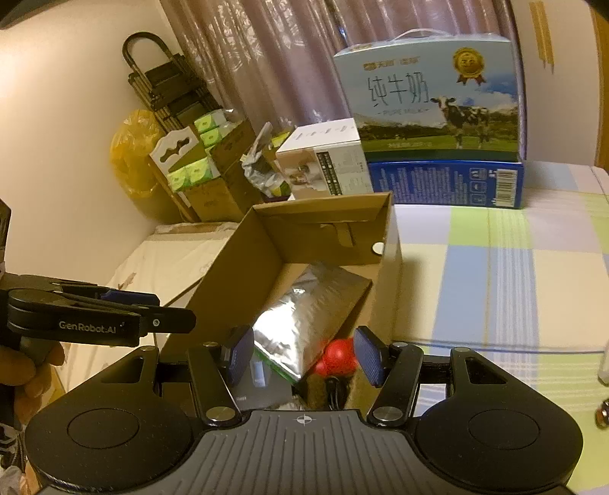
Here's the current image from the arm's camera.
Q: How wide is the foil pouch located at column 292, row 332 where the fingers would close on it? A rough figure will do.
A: 8 centimeters.
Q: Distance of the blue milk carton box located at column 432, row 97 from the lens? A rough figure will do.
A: 34 centimeters.
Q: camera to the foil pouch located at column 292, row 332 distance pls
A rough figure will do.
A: 32 centimeters.
